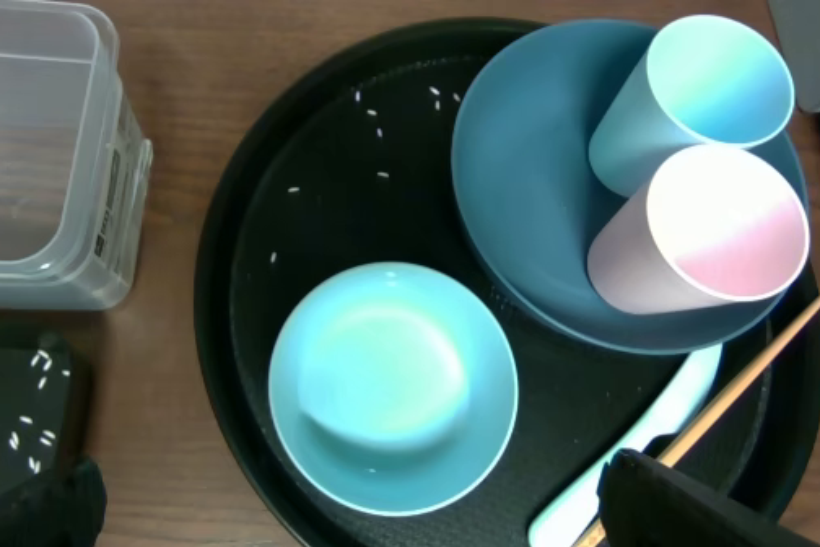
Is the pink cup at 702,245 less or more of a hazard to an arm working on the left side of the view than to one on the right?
Less
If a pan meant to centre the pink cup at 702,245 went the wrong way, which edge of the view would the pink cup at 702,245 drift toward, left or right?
Right
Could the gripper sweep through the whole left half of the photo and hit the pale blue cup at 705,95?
No
